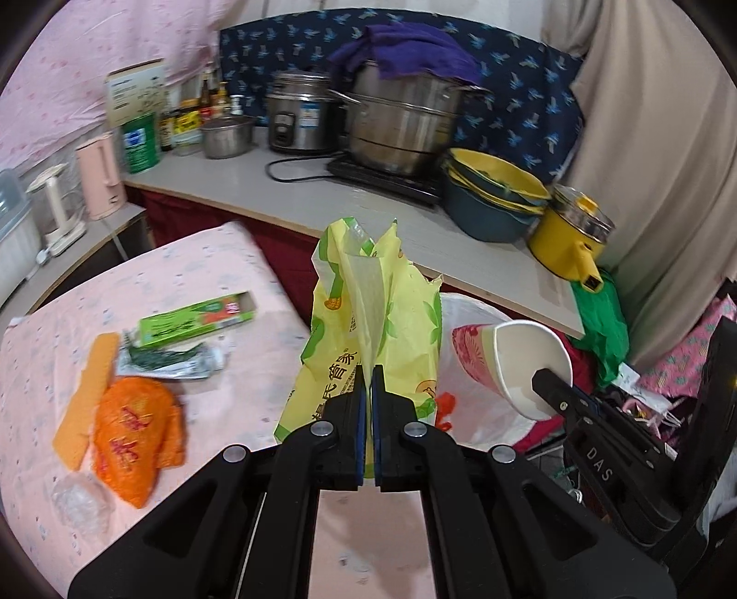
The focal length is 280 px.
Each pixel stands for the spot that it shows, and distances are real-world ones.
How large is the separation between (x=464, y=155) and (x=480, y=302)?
1.173 ft

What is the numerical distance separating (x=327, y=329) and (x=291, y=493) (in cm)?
10.4

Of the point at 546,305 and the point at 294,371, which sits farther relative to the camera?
the point at 546,305

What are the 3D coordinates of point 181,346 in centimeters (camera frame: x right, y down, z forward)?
(-24.5, 6.2, 30.8)

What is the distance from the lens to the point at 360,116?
1.700 feet

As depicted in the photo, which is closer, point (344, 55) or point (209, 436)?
point (209, 436)

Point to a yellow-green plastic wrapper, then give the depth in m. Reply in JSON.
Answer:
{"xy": [369, 318], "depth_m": 0.122}

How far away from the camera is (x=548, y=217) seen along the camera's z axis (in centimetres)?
49.4

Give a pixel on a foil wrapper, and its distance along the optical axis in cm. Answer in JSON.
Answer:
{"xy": [171, 362], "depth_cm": 25.5}

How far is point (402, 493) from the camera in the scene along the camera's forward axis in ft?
0.76

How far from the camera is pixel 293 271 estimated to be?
0.71 meters

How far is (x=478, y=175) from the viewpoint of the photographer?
453 millimetres

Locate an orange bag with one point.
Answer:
[134,433]

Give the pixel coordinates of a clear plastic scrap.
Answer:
[83, 502]

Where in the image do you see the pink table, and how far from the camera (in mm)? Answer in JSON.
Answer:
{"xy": [240, 401], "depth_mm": 275}

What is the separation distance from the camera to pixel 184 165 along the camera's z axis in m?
0.65

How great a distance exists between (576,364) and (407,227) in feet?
1.84

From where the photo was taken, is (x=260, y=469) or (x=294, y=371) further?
(x=294, y=371)

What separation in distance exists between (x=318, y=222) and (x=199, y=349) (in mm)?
310

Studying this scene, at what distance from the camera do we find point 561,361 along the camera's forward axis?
15.3cm

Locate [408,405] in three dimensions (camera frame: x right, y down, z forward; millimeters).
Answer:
(14, 38, 96)

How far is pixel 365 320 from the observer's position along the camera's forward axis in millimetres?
120

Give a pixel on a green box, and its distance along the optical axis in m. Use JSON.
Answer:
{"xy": [198, 318], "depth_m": 0.316}
